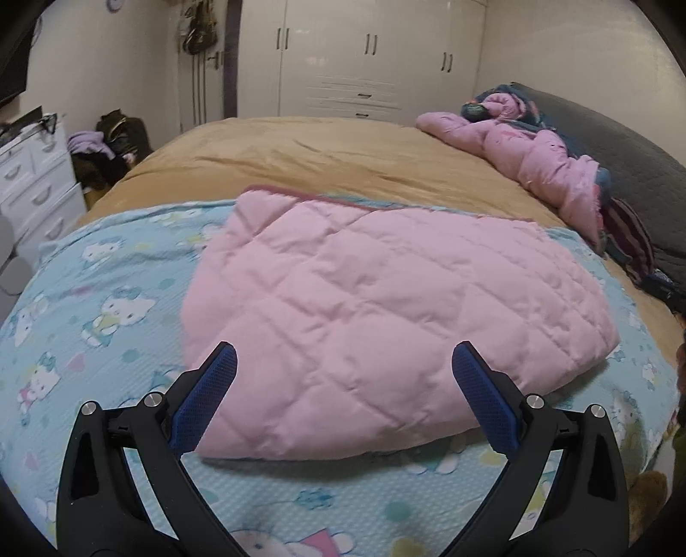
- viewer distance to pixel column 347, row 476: 170 mm
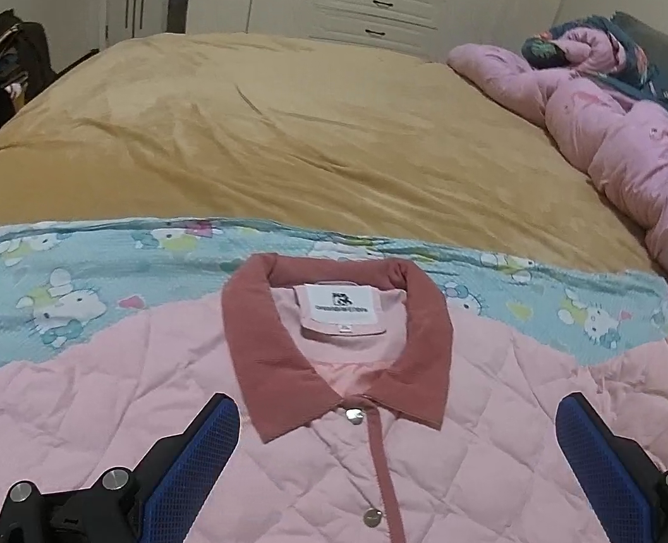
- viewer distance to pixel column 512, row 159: 850 mm
